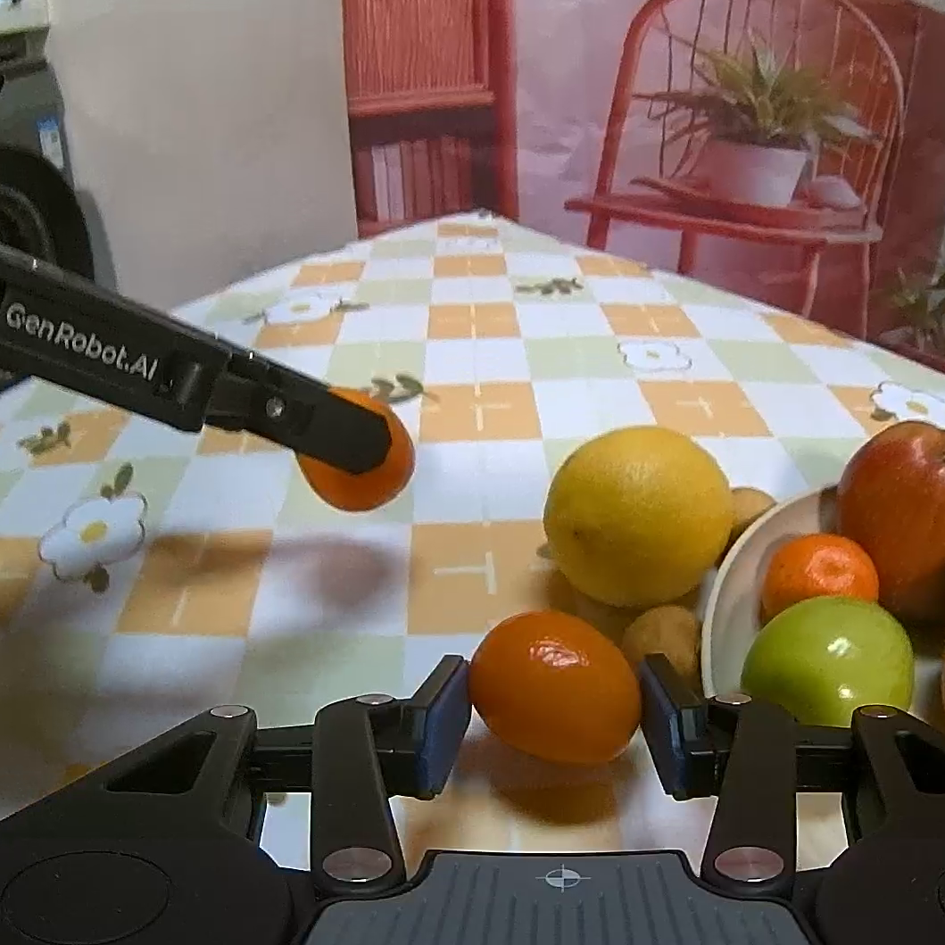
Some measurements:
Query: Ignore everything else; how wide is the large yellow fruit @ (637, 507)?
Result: Around 56 millimeters, I'd say.
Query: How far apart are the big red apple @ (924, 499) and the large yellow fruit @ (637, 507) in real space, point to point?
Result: That's roughly 87 millimeters.
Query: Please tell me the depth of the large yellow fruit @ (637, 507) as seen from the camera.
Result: It's 182 millimeters away.
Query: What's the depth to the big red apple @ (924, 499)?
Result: 176 millimeters from the camera.
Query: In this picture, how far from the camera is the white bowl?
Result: 185 millimeters from the camera.
